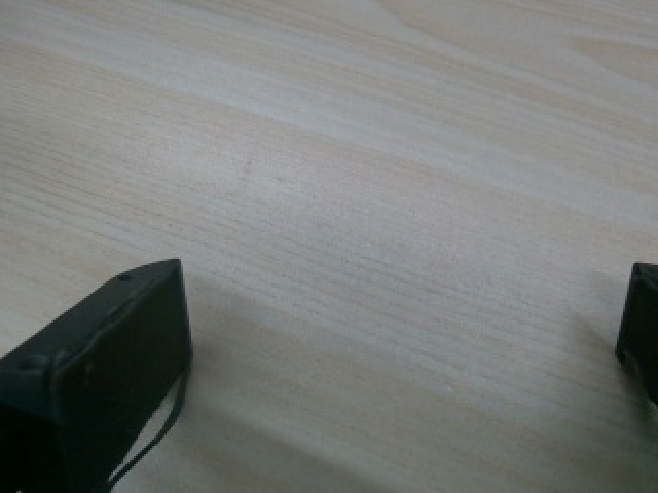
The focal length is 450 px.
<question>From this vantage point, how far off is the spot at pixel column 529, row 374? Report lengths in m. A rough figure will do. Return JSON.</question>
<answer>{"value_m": 0.10}</answer>
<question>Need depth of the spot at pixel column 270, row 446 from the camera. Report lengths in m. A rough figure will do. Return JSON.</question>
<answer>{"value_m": 0.09}</answer>
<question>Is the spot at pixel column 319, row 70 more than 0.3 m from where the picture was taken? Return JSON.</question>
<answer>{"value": false}</answer>
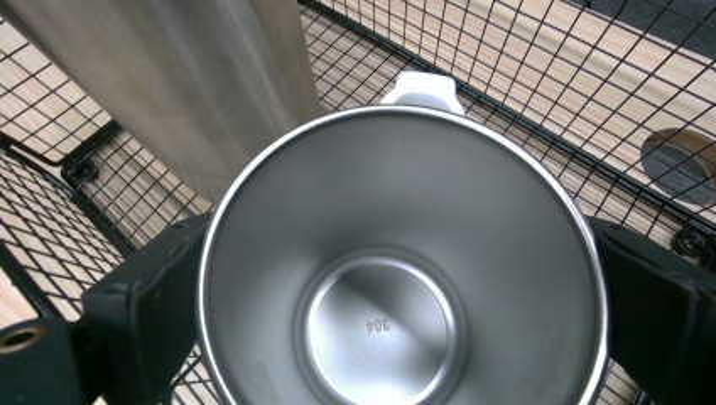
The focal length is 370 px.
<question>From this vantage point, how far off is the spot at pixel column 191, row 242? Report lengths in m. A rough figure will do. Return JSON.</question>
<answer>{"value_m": 0.07}</answer>
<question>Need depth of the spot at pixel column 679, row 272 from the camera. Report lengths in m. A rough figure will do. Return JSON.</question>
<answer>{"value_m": 0.06}</answer>
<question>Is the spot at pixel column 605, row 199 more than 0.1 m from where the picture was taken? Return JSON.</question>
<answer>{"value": true}</answer>
